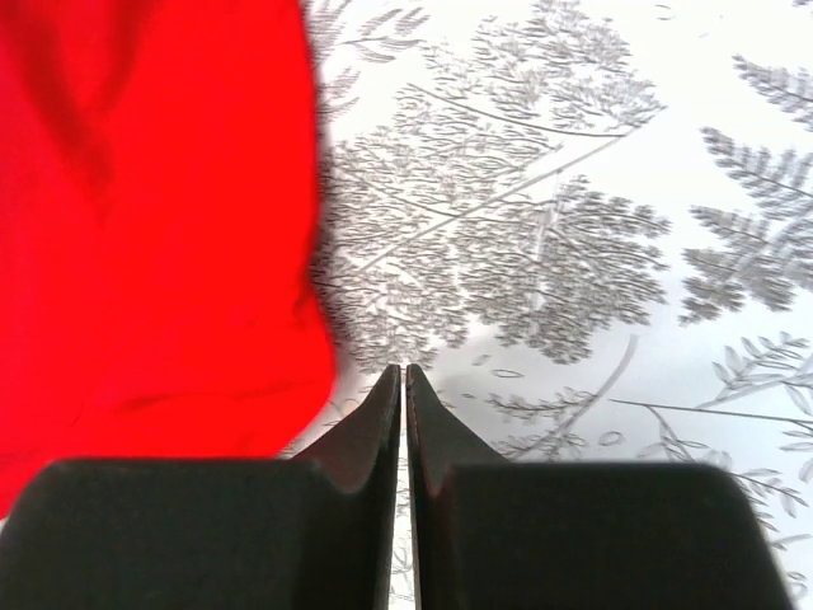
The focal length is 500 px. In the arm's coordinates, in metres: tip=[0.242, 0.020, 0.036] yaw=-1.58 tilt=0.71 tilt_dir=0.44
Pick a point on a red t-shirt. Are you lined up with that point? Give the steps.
Red t-shirt: pixel (153, 229)
Where the gripper would land, going straight down: (431, 347)
Offset right in the picture ≈ -0.117 m
Offset up in the picture ≈ 0.037 m
Picture right, in the arm's axes = (cos(yaw), sin(yaw)) = (cos(-1.58), sin(-1.58)) = (-0.009, -1.000)
Picture up, in the arm's axes = (-sin(yaw), cos(yaw)) = (1.000, -0.009)
Move = offset right * picture right + offset up * picture up = -0.117 * (-0.009, -1.000) + 0.037 * (1.000, -0.009) = (0.038, 0.117) m
Target = tip + move = (0.242, 0.020) + (0.038, 0.117) = (0.280, 0.137) m
Length of the move = sqrt(0.038^2 + 0.117^2) = 0.123 m
Lined up (within 0.02 m)? 0.123 >= 0.02, so no
